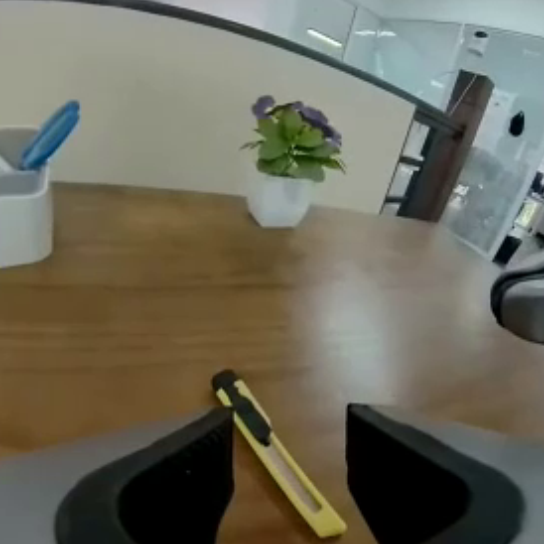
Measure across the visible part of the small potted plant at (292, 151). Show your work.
True span ≈ 14.0 cm
Edges: (288, 103), (300, 222)
Apparent span = √((300 − 288)² + (222 − 103)²) = 120 px
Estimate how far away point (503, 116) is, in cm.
255.0
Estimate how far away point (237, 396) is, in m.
0.152
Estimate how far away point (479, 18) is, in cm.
239.4
